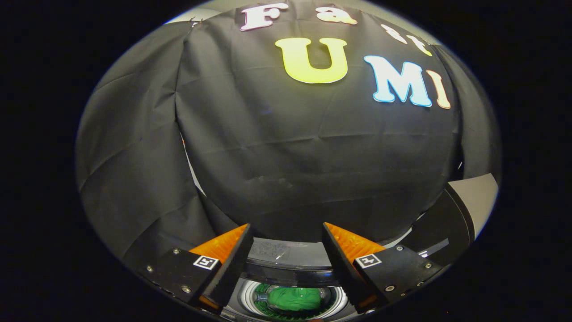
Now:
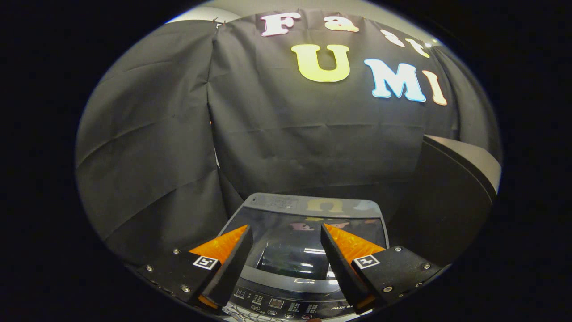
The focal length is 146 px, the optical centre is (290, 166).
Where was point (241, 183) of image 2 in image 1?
[226, 206]
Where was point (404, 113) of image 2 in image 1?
[408, 120]
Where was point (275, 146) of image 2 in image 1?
[259, 165]
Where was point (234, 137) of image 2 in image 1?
[211, 158]
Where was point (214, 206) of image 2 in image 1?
[202, 232]
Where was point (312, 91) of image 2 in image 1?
[301, 95]
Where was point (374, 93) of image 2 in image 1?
[376, 96]
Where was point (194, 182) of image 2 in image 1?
[176, 211]
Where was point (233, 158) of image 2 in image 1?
[214, 181]
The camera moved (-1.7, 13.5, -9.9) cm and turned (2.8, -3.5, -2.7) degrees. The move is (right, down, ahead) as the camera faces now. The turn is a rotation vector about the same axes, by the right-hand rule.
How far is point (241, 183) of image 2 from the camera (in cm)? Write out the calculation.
Match in image 1: (226, 206)
Lens distortion: too large to triangulate
Estimated depth ≈ 76.4 cm
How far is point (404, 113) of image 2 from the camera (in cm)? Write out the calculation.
Match in image 1: (408, 120)
Lens distortion: too large to triangulate
Estimated depth ≈ 58.1 cm
